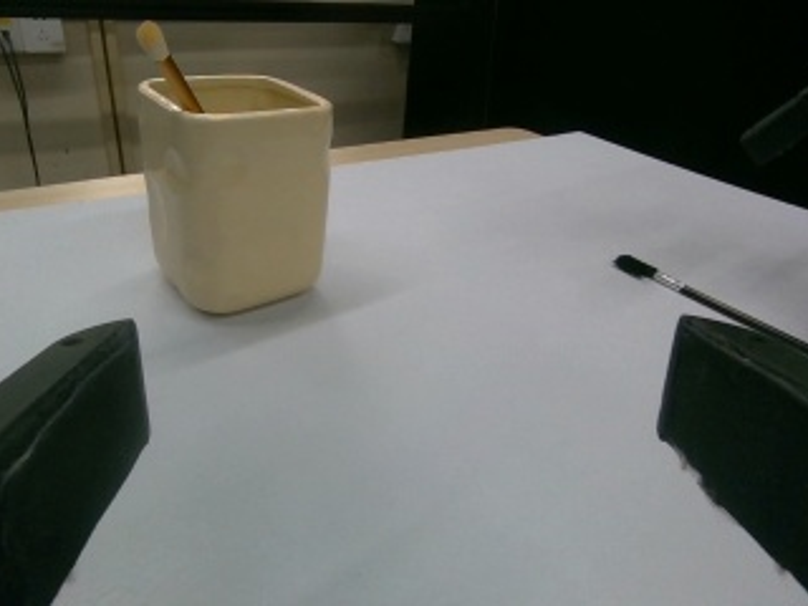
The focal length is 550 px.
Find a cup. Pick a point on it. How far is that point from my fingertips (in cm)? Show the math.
Where the fingertips would meet: at (396, 339), depth ≈ 11.4 cm
Cup: at (236, 190), depth ≈ 26.0 cm
Ahead = object depth - fingertip depth = 26.0 - 11.4 = 14.6 cm
Right of the fingertips ≈ -6.4 cm
Down from the fingertips ≈ -6.1 cm
Total distance = √(ahead² + right² + down²) = √(14.6² + (-6.4)² + (-6.1)²) = 17.1 cm
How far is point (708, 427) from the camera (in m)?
0.079
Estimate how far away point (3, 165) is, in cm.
128.3
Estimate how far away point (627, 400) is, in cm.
27.4
